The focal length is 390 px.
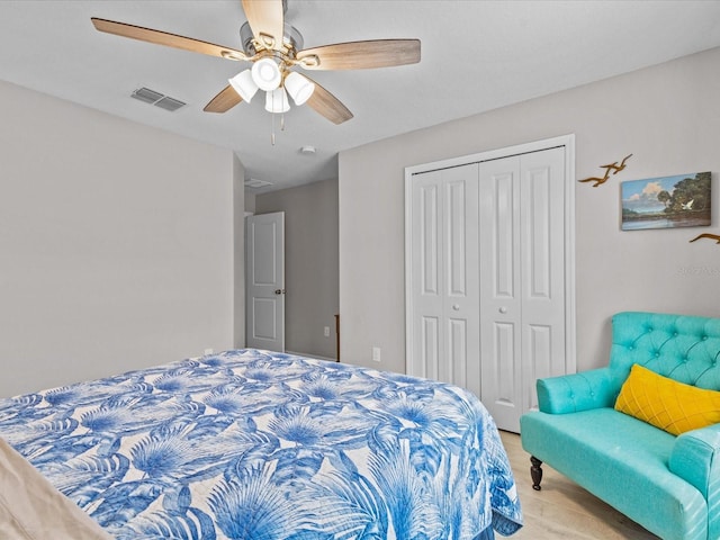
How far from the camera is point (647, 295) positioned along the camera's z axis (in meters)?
2.42

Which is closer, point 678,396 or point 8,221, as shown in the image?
point 678,396

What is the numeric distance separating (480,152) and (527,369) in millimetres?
1717

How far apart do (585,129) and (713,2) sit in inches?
34.5

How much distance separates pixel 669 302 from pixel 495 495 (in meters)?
1.74

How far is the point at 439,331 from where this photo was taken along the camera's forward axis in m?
3.35

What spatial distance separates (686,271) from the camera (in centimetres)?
229

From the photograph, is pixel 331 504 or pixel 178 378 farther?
pixel 178 378

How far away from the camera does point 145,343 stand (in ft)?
10.9

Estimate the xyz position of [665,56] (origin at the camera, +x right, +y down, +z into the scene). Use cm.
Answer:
(181, -126, 230)

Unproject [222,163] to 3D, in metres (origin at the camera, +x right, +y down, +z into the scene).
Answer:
(-1.40, -1.08, 3.95)

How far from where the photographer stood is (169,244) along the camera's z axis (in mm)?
3512

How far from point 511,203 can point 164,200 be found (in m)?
2.95

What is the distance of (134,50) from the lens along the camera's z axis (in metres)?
2.20

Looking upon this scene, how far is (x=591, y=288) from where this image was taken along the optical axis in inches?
103

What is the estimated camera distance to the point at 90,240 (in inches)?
118

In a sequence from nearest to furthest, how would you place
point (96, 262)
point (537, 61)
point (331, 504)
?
point (331, 504), point (537, 61), point (96, 262)

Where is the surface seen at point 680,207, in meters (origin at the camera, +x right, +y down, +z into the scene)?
(1.90, -0.37, 2.30)

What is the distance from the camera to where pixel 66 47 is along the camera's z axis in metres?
2.18

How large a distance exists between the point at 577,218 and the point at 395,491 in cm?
237

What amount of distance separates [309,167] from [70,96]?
232 cm

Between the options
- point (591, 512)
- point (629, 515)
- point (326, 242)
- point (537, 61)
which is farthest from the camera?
point (326, 242)

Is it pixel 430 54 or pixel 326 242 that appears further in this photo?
pixel 326 242
